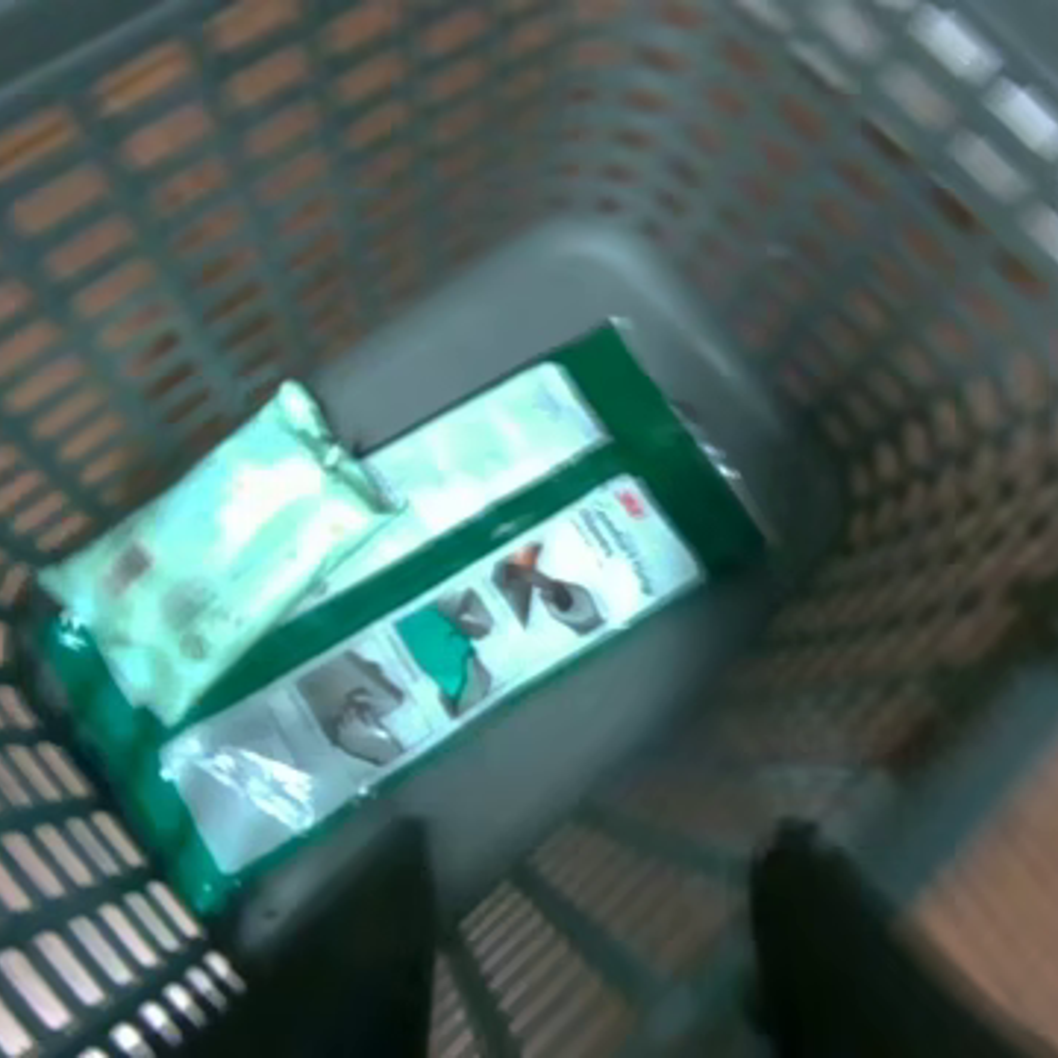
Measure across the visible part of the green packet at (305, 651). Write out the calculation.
Physical size: about 30.0 cm
Opposite edges: (106, 781), (673, 413)
Size in pixels = sqrt((673 - 106)^2 + (781 - 413)^2) = 676 px
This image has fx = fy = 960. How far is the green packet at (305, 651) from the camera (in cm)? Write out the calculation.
Depth = focal length * physical size / size in pixels = 960 * 30.0 / 676 = 42.6 cm
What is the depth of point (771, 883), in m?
0.085
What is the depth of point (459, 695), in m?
0.416
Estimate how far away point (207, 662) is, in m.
0.395
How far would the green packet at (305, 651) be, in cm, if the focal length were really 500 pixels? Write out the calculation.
Depth = focal length * physical size / size in pixels = 500 * 30.0 / 676 = 22.2 cm
